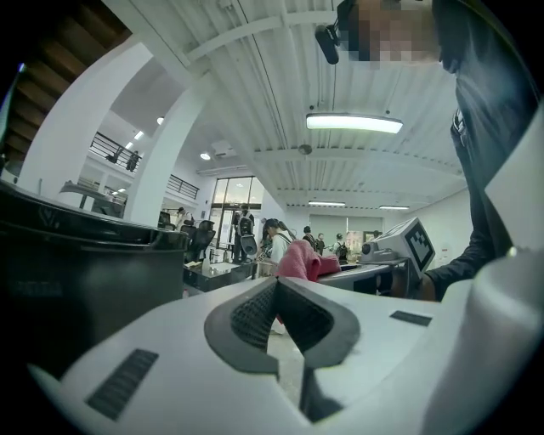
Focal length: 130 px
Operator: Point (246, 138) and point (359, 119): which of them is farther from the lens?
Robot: point (246, 138)
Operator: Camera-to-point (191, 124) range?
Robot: 0.97m
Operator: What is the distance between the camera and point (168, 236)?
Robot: 0.17m
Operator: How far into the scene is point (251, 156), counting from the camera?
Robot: 2.39m
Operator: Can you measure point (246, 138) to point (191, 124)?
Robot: 1.24m
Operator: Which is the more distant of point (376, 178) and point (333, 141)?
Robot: point (376, 178)
